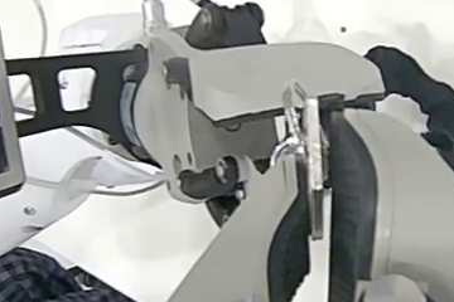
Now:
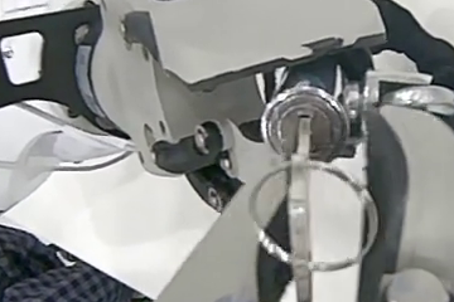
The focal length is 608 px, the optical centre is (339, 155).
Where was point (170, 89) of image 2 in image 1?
[200, 126]
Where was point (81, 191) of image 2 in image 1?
[110, 214]
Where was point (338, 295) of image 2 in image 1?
out of view
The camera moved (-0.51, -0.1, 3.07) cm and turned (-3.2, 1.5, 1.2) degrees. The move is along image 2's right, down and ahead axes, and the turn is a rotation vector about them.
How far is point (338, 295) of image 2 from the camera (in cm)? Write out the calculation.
Match in image 1: out of view, so can't triangulate
Depth by eye: about 44.7 cm
